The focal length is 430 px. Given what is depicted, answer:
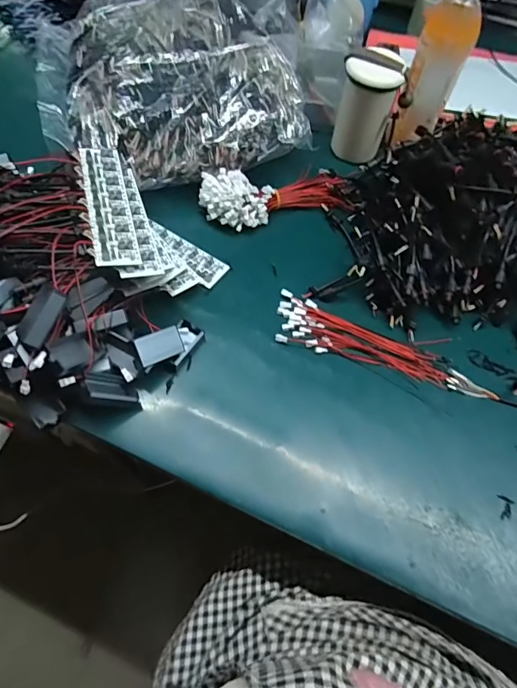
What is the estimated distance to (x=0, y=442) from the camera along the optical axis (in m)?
0.46

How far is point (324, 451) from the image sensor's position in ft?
1.36

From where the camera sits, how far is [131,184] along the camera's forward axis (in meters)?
0.47

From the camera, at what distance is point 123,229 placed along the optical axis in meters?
0.41

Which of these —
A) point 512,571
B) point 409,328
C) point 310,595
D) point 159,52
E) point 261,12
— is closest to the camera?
point 512,571

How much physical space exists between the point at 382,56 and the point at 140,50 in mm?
294

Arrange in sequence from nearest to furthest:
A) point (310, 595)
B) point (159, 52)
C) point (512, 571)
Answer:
point (512, 571) < point (310, 595) < point (159, 52)

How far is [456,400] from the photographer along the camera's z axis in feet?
1.47

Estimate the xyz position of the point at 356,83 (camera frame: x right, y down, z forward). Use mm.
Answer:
(122, -324, 530)

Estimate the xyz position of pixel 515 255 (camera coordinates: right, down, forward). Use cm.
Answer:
(28.6, -9.9, 47.6)

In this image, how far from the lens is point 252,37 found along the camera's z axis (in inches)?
21.40

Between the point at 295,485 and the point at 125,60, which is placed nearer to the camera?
the point at 295,485

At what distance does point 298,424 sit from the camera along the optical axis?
1.401 ft

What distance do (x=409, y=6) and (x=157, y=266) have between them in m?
0.69

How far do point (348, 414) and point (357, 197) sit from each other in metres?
0.30

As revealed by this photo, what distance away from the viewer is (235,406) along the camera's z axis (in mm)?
435

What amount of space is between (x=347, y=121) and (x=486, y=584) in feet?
1.82

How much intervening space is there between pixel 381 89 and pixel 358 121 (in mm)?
49

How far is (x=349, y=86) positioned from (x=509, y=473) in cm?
49.1

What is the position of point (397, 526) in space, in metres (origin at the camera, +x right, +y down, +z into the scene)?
(0.127, 0.166, 0.389)

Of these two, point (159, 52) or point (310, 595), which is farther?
point (159, 52)

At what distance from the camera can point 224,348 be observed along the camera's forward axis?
0.46 meters
